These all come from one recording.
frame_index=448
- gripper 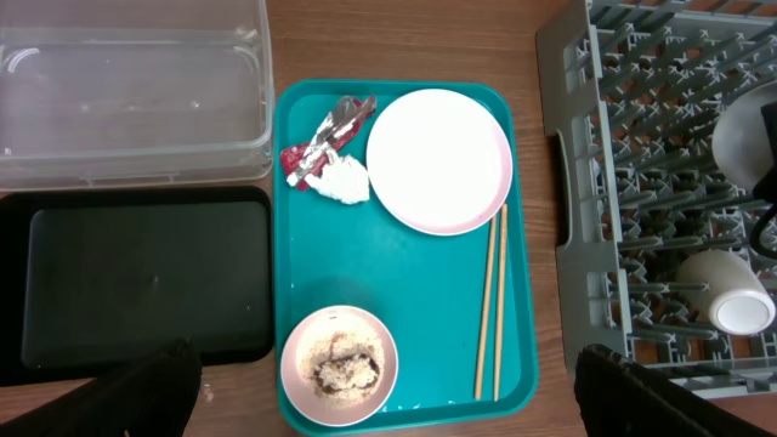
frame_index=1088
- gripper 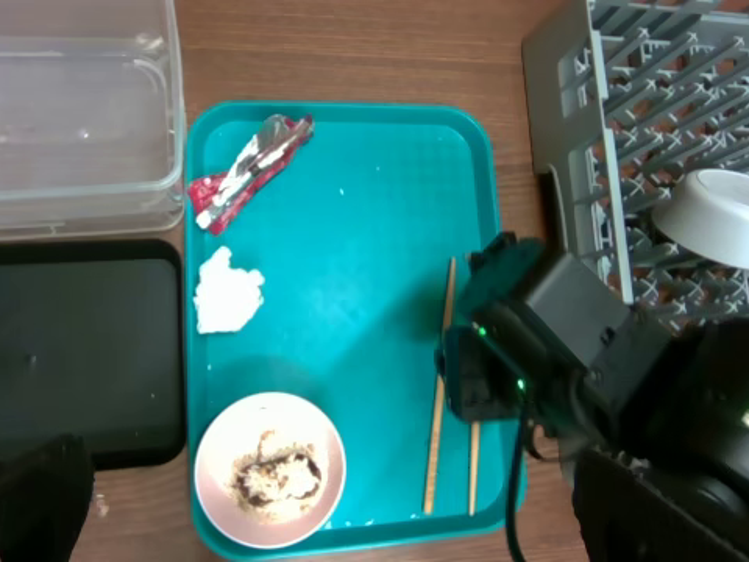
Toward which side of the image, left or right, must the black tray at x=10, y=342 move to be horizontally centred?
Right
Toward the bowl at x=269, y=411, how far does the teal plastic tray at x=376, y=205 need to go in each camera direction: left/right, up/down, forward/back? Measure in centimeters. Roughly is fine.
Left by 10 centimeters, then down by 19 centimeters, then back by 7 centimeters
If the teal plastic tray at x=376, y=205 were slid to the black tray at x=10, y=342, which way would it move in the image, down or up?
Down
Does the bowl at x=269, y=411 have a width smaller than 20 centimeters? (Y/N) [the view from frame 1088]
Y
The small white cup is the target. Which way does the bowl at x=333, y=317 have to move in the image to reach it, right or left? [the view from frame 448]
Right
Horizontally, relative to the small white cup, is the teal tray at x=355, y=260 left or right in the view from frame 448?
Left
